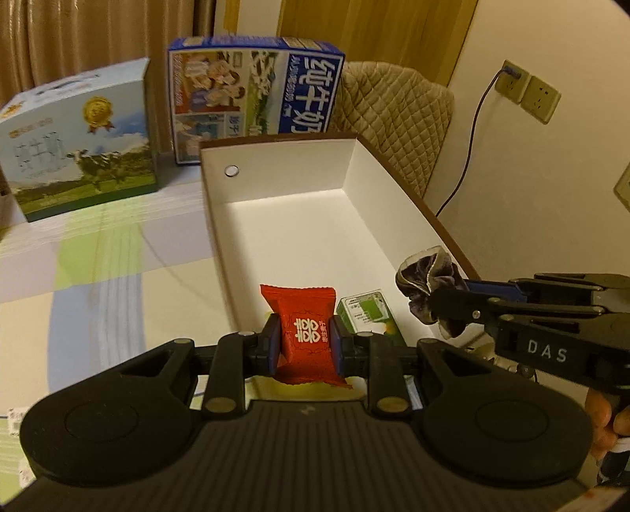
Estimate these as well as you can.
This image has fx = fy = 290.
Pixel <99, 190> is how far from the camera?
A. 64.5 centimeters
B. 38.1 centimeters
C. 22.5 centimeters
B
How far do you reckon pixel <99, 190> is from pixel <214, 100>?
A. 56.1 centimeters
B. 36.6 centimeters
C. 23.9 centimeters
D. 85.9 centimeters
C
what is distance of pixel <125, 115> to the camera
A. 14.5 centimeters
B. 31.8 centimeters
B
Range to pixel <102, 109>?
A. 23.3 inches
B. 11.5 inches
B
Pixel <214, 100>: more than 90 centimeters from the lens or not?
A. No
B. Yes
A
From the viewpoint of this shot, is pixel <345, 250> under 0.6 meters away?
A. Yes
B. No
A
